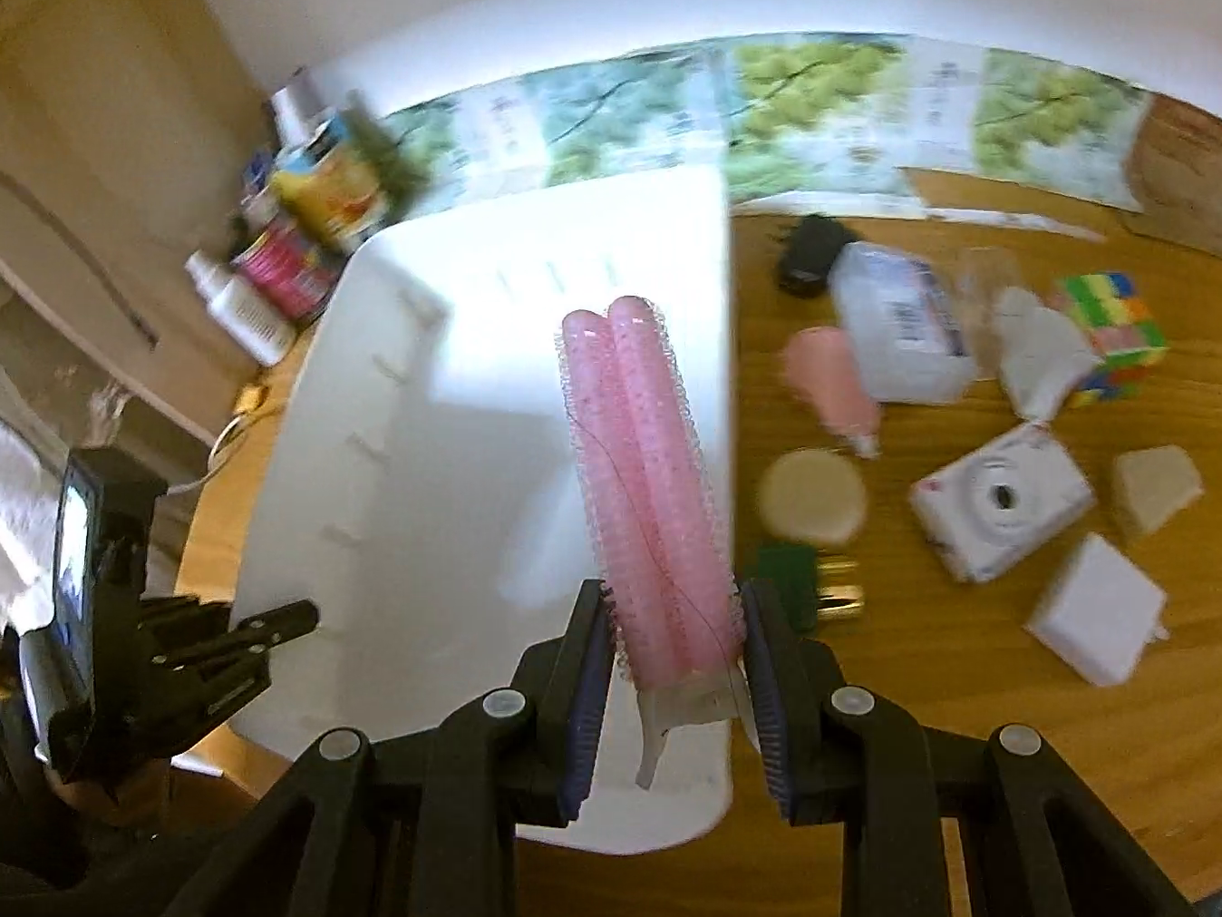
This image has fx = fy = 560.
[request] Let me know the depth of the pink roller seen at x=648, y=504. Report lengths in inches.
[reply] 4.5 inches
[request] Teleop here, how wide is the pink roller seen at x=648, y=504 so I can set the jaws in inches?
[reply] 1.0 inches
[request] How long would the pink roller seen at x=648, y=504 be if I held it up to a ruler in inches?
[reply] 3.1 inches
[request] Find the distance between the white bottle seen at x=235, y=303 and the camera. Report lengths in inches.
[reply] 13.9 inches
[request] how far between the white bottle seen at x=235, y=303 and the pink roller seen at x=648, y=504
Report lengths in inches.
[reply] 18.3 inches
